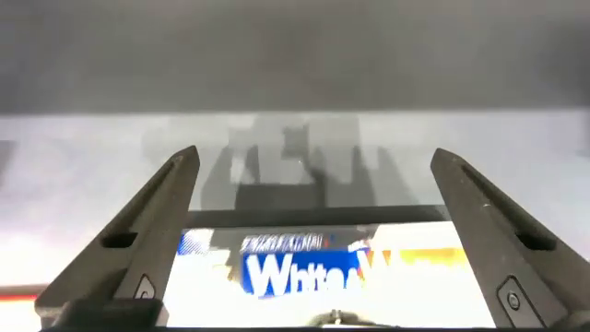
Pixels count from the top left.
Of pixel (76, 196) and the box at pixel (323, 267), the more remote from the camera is pixel (76, 196).
